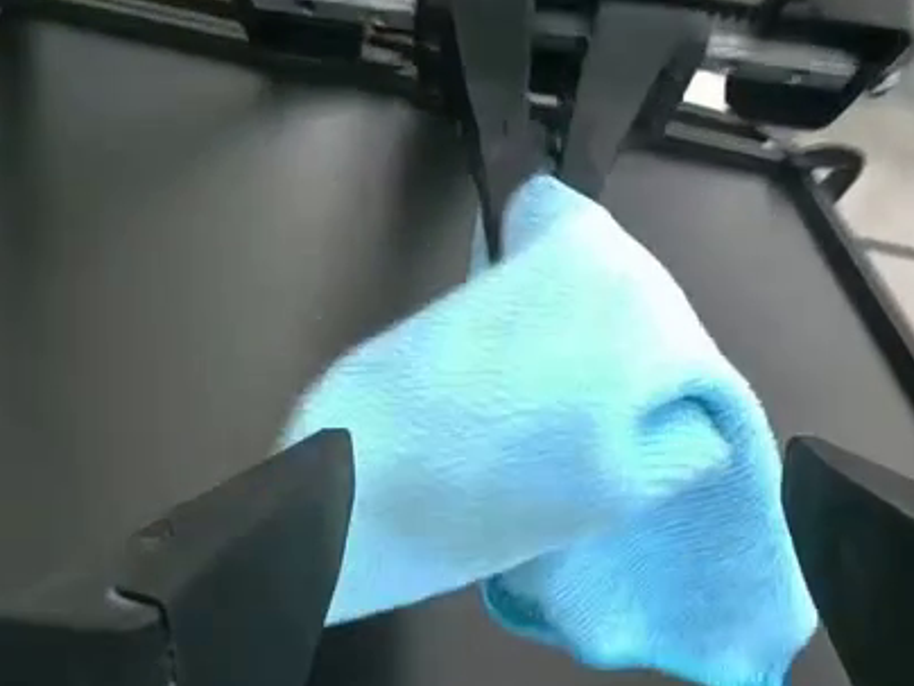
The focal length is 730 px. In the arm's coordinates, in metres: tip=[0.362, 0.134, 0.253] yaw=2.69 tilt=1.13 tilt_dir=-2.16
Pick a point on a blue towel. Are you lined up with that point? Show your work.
Blue towel: at (550, 410)
Where the gripper would land if lowered straight down: (507, 564)
Gap right in the picture ≈ 0.000 m
Gap up in the picture ≈ 0.018 m
Picture right, in the arm's axes = (cos(yaw), sin(yaw)) = (cos(2.69), sin(2.69)) = (-0.900, 0.436)
Picture up, in the arm's axes = (-sin(yaw), cos(yaw)) = (-0.436, -0.900)
Move = gap right × picture right + gap up × picture up = 0.000 × (-0.900, 0.436) + 0.018 × (-0.436, -0.900) = (-0.008, -0.016) m
Target = tip + move = (0.362, 0.134) + (-0.008, -0.016) = (0.354, 0.118) m
Distance to move = √((-0.008)² + (-0.016)²) = 0.018 m
Lined up (within 0.02 m)? 0.018 < 0.02, so yes
